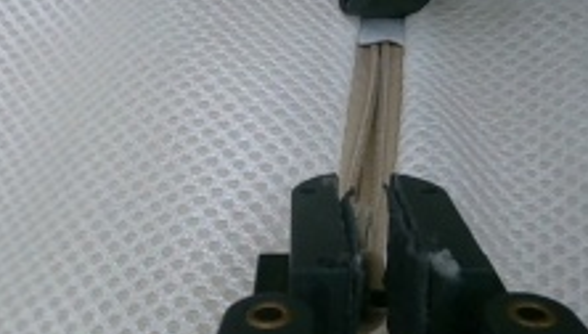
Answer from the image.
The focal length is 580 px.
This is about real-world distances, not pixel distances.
A straight line from the spot at [411, 274] to the spot at [101, 72] would be 11.7 centimeters long.
Comparing the spot at [99, 67] with the spot at [480, 149], the nearer to the camera is the spot at [480, 149].
The spot at [86, 287] and the spot at [380, 202] sit about 7.0 centimeters from each other.
Between the spot at [101, 72] and the spot at [3, 300], the one that lies farther from the camera is the spot at [101, 72].
Relative to the camera, the spot at [380, 202] sits at a depth of 13.0 centimeters.
From where the picture was taken, the spot at [411, 274] is about 8.0 centimeters away.
The direct distance between the spot at [99, 67] and the spot at [480, 149] works out to 10.7 centimeters.
